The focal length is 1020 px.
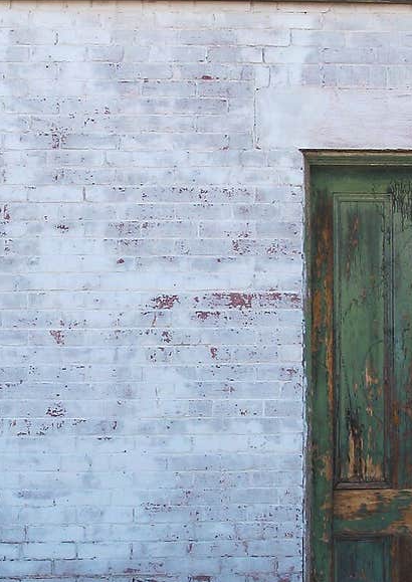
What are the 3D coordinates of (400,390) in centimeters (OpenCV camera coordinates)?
(90, 46, 481)

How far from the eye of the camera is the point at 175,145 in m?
4.62

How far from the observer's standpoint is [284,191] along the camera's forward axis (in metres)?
4.67

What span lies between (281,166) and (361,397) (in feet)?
3.68

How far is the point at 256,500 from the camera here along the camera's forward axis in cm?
455

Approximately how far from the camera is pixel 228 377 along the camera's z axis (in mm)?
4573

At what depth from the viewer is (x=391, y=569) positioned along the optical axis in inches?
187

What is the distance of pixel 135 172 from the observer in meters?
4.60

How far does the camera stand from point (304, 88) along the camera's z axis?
4708 millimetres

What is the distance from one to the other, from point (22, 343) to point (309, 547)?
1600 millimetres

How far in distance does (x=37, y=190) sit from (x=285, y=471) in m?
1.67

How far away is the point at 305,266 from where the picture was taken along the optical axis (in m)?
4.70

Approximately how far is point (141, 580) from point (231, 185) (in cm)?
181

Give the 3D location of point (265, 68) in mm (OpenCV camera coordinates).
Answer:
(262, -989, 4703)

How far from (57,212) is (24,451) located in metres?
1.07

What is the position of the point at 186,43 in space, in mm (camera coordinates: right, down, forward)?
(-93, -1102, 4676)

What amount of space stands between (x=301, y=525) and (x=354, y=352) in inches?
32.8

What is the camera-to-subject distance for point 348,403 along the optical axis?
478cm
